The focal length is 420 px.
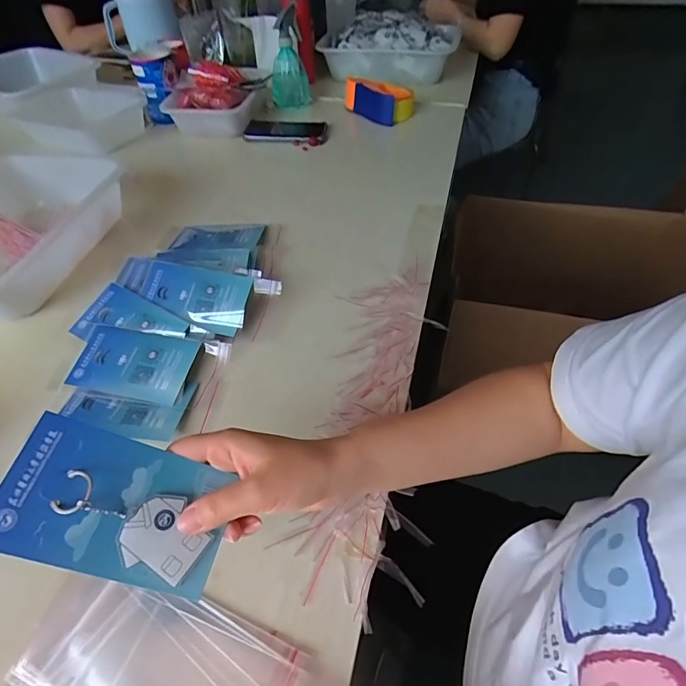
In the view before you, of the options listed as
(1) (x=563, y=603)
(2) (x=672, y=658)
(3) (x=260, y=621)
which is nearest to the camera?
(2) (x=672, y=658)

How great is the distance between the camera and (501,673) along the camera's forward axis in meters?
0.323

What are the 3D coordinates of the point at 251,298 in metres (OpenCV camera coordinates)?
(-0.113, -0.055, 0.524)

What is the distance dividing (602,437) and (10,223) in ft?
2.725

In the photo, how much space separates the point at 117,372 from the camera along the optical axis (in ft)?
1.567

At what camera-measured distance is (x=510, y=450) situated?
36.8cm

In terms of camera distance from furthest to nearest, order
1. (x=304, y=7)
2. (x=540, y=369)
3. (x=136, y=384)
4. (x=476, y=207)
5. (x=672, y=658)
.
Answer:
(x=476, y=207), (x=304, y=7), (x=136, y=384), (x=540, y=369), (x=672, y=658)

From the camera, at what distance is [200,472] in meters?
0.295

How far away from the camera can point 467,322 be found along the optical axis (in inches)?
35.76

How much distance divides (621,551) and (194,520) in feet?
0.797

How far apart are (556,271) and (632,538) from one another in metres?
1.314

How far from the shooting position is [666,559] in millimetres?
193

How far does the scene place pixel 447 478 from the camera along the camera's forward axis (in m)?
0.355

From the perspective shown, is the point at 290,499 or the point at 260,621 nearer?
the point at 290,499

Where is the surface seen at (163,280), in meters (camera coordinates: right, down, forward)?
(-0.229, -0.080, 0.540)

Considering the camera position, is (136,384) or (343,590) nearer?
(343,590)

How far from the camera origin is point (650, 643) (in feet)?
0.611

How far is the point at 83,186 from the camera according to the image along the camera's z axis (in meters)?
0.716

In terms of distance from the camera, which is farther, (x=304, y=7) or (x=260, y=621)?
(x=304, y=7)

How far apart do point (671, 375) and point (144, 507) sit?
0.335 meters

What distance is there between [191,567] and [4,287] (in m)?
0.470

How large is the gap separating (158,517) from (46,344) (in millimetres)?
383

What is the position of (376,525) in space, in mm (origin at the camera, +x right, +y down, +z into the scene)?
(29, 158, 365)
